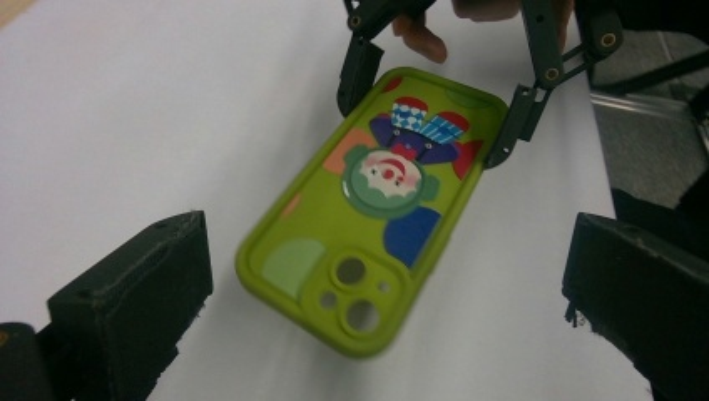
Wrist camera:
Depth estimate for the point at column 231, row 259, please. roughly 211 millimeters
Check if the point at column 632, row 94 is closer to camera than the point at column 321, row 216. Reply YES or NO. NO
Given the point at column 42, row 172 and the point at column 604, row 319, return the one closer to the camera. the point at column 604, row 319
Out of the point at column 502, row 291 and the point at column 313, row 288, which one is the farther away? the point at column 502, row 291
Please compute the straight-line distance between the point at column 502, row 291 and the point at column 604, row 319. roughly 144 millimeters
